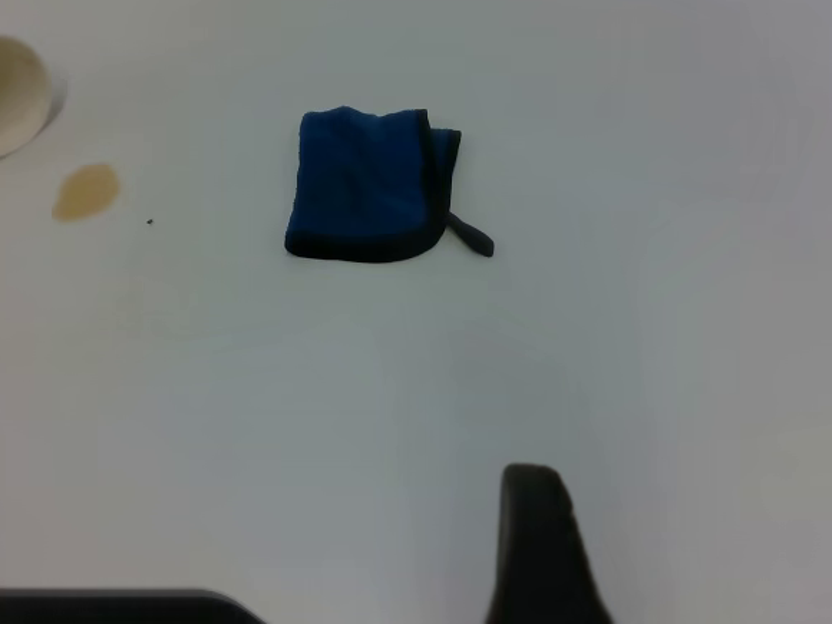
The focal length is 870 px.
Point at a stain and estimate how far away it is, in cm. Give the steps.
Position in the image: (91, 190)
Edges: (52, 209), (116, 177)
Size in the image = sqrt((116 - 52)^2 + (209 - 177)^2) = 72 px
Physical size: about 4.9 cm
Depth = focal length * physical size / size in the image = 870 * 4.9 / 72 = 59.2 cm
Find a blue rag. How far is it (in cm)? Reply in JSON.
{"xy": [375, 178], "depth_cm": 59.1}
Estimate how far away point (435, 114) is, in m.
0.638
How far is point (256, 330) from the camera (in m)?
0.547
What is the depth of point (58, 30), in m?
0.708
